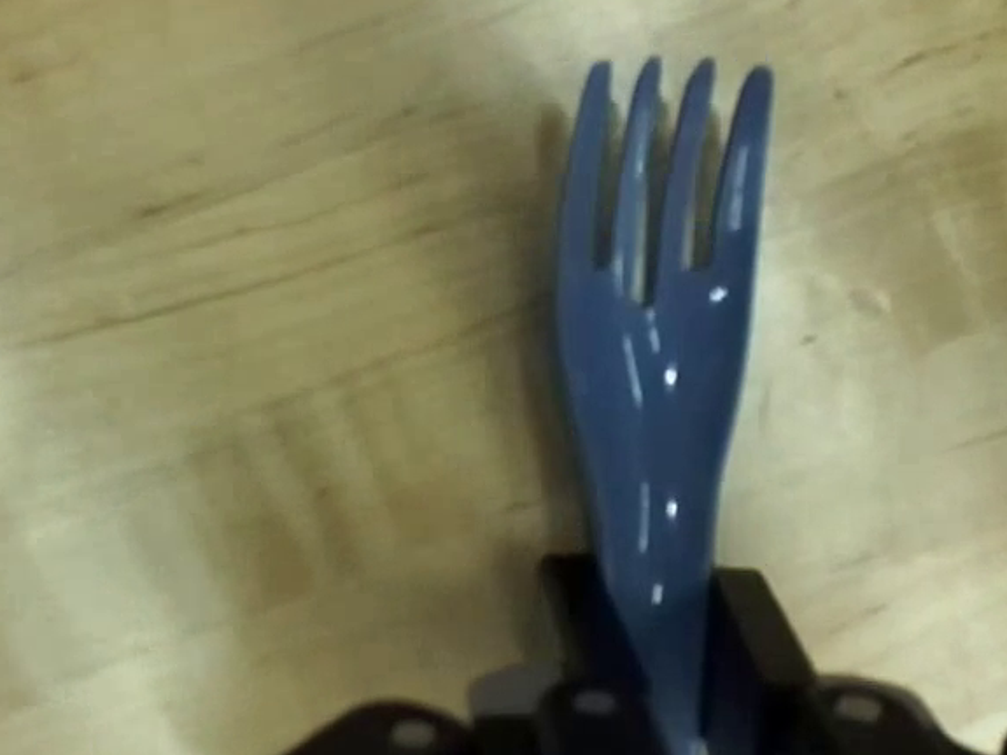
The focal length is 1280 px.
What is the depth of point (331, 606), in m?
0.18
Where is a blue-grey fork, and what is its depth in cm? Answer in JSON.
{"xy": [650, 284], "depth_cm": 16.3}
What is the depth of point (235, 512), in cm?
17.4
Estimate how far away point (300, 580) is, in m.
0.18
